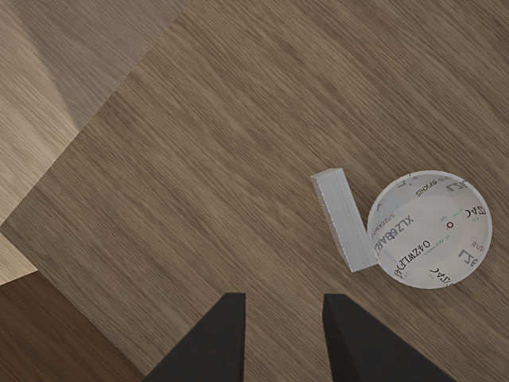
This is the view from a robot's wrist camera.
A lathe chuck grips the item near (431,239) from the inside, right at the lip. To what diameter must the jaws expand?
12 cm.
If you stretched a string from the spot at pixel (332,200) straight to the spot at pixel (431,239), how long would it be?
15 cm.
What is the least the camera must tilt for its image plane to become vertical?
83°.
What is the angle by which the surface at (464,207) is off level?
48°.
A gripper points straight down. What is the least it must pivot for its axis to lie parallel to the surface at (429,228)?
90°.
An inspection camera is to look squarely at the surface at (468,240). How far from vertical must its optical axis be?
50°.
